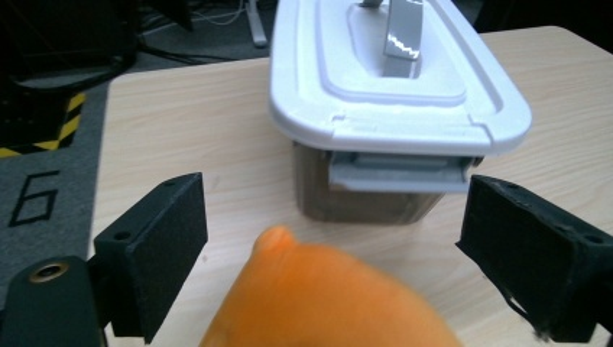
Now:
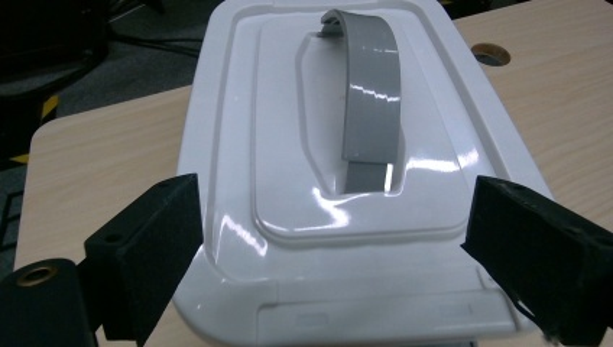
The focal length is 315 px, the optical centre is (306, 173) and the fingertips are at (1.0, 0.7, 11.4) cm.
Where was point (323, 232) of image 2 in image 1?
[370, 91]
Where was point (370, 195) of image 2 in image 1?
[400, 79]
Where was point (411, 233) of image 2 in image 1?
[427, 98]
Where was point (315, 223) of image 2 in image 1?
[365, 87]
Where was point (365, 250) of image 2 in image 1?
[397, 106]
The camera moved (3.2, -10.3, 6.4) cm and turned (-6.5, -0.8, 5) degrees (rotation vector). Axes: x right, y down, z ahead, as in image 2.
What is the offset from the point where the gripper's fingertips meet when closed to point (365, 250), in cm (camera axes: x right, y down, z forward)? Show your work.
Same point in image 1: (397, 106)
Lens distortion: small
With the camera's turn undone = (397, 106) rotated by (6.5, 0.8, -5) degrees = (397, 59)
Shift in y = 59 - 250 = -191 px
Pixels from centre = 59 - 173 = -114 px
Depth = (focal length * move down - pixels from centre * move ahead) / shift = (315 * (-10.3) - (-114) * 6.4) / (-191) = (-3244.5 - (-729.6)) / (-191) = -2514.9 / (-191) = 13.2 cm
Right of the camera = (x - centre x) * depth / focal length = (365 - 306) * 13.2 / 315 = 2.5 cm
Down from the camera = (y - centre y) * depth / focal length = (250 - 173) * 13.2 / 315 = 3.2 cm
From the fingertips = (right, down, depth) - fingertips = (2.5, 3.2, 13.2) - (1.0, 0.7, 11.4) = (1.5, 2.5, 1.8) cm
If I closed now, would that point be between the fingertips? no
